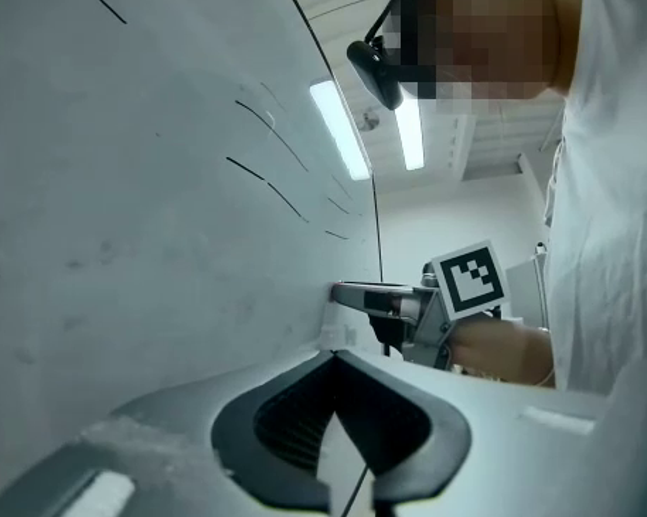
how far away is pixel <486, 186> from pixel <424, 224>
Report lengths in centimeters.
The distance is about 120.6cm.
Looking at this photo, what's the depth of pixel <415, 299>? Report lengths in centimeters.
21.4cm or so.
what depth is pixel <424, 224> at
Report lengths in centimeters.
284.1cm or so.
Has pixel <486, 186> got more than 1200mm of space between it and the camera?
yes
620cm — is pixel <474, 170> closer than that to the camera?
yes
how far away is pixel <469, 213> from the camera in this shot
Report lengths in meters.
Close to 2.669m.
